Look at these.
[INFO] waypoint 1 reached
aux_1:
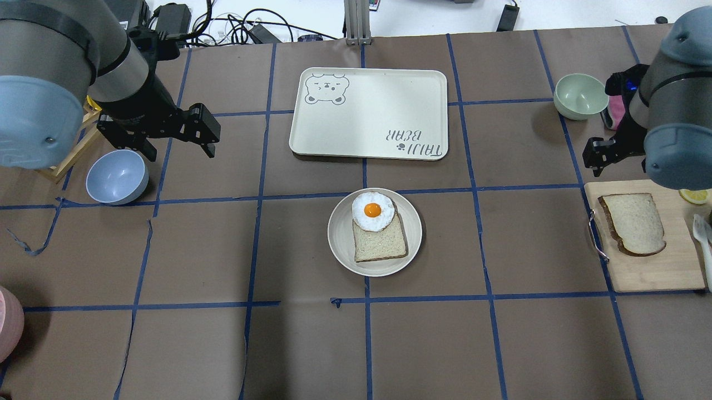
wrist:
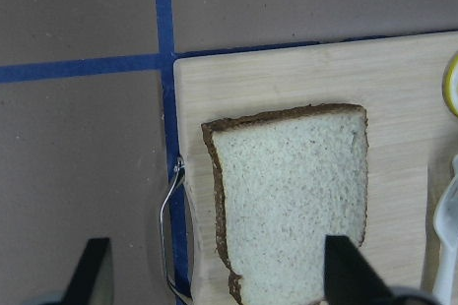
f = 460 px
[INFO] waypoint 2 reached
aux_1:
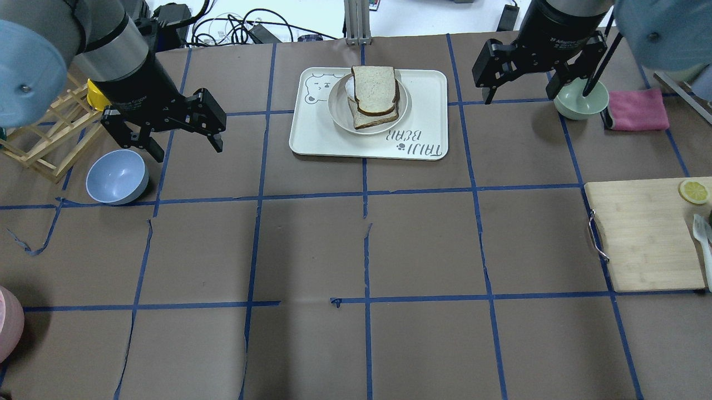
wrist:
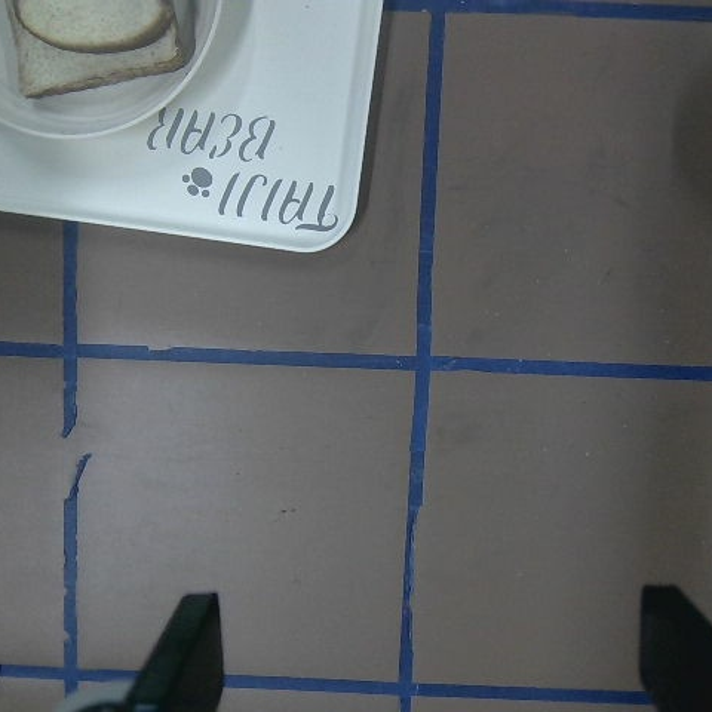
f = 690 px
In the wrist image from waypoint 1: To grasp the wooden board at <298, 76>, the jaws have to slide right.
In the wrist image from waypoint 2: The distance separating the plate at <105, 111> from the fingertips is 42.6 centimeters.
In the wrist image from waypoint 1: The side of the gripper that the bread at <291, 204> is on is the right.
